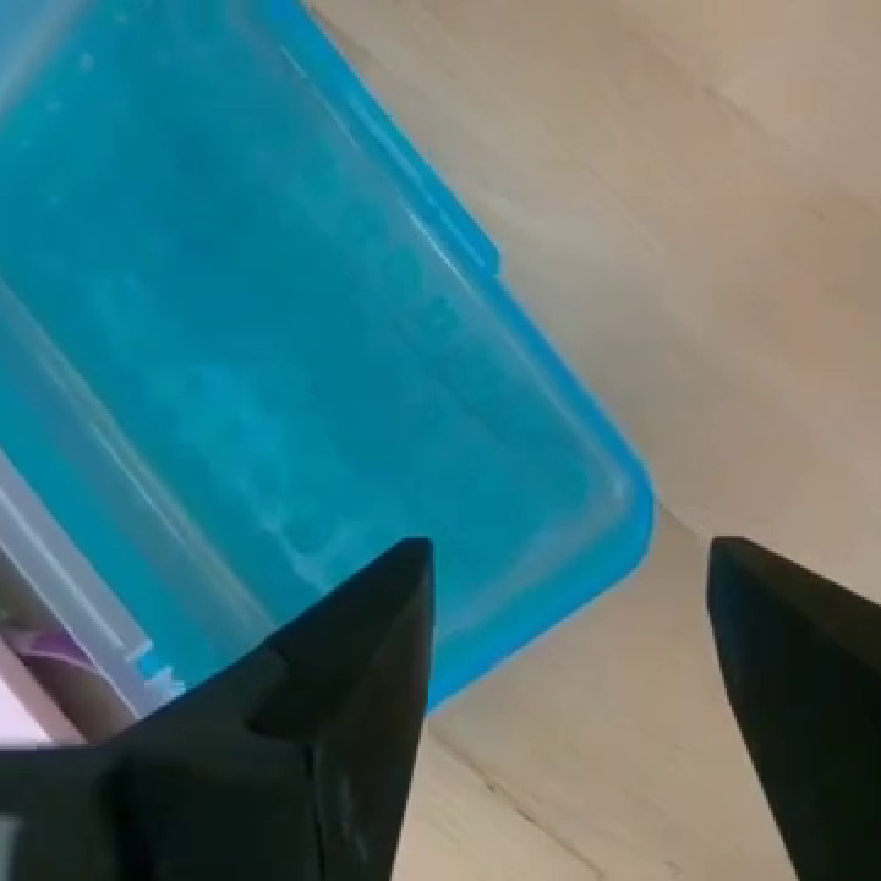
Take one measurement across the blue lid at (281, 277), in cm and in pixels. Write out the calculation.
Physical size ≈ 13.6 cm
Endpoints: (22, 478), (425, 167)
Size in the image = sqrt((425 - 22)^2 + (478 - 167)^2) = 509 px
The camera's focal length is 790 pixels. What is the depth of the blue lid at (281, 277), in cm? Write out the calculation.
Distance from the camera = focal length * physical size / size in the image = 790 * 13.6 / 509 = 21.1 cm
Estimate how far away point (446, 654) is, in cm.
21.7
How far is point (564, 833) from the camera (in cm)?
22.8
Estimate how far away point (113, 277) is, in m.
0.225
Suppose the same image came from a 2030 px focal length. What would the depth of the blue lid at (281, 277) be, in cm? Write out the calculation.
Distance from the camera = focal length * physical size / size in the image = 2030 * 13.6 / 509 = 54.2 cm
